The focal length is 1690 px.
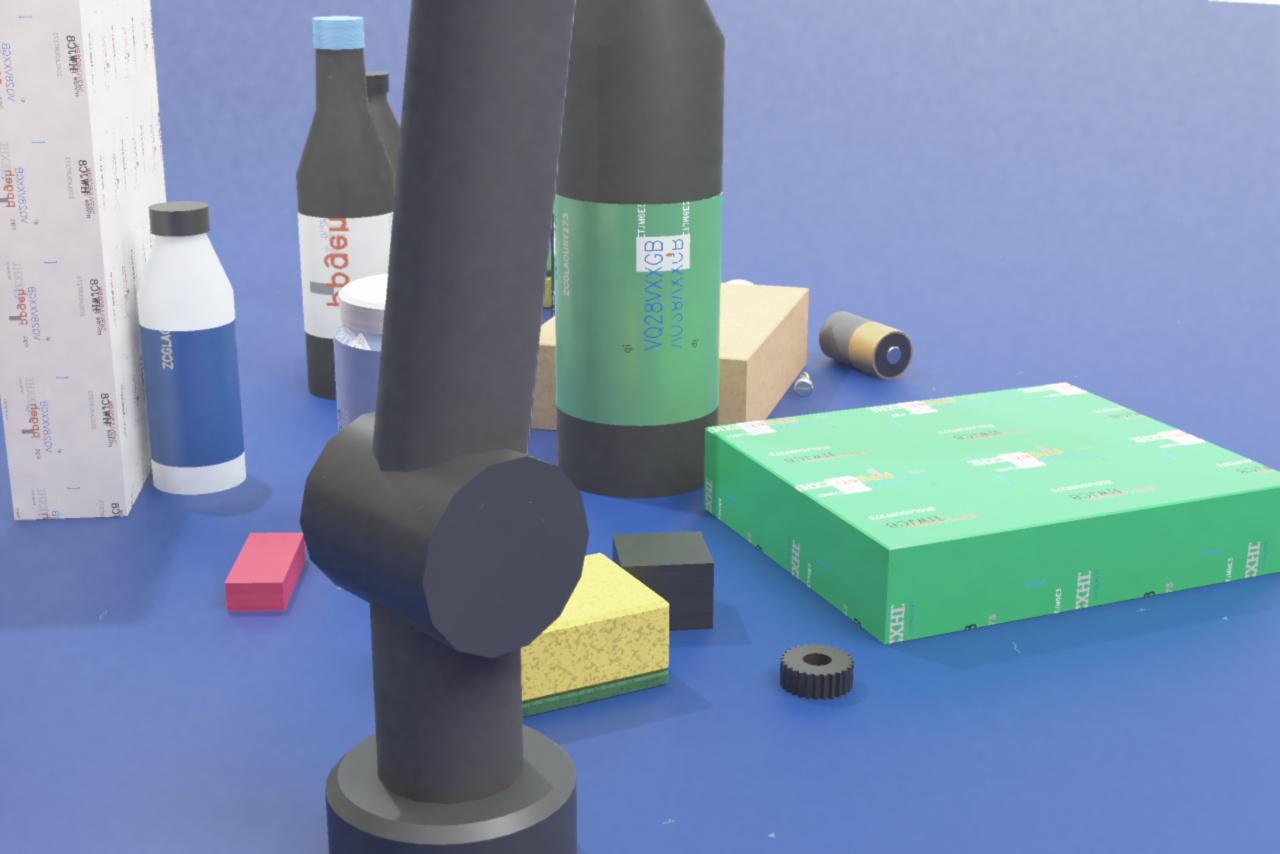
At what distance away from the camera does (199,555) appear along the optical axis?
80.9cm

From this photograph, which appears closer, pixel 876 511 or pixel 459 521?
pixel 459 521

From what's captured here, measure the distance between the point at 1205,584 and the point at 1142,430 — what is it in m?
0.107

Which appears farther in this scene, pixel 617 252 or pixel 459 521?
pixel 617 252

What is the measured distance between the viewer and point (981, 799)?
0.592 metres

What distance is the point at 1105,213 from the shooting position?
5.573 ft

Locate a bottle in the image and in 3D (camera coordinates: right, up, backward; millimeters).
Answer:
(339, 193), at (-181, 140, -1019)

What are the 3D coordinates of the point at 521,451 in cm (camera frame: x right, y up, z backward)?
(-3.5, -0.7, -50.4)

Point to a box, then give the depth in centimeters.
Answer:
[990,507], 74.7 centimeters

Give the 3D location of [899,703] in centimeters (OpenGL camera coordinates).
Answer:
(10.2, -10.8, -66.3)

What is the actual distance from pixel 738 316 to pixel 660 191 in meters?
0.221

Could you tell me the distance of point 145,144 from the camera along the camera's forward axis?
37.00 inches

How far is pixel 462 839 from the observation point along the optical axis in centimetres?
50.6

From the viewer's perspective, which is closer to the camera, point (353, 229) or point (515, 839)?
point (515, 839)

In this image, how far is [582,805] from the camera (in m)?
0.587

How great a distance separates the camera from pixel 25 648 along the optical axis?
709 millimetres

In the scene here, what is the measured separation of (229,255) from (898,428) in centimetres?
81.2

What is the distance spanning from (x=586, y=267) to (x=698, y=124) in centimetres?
9.1

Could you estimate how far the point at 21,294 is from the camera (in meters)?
0.819
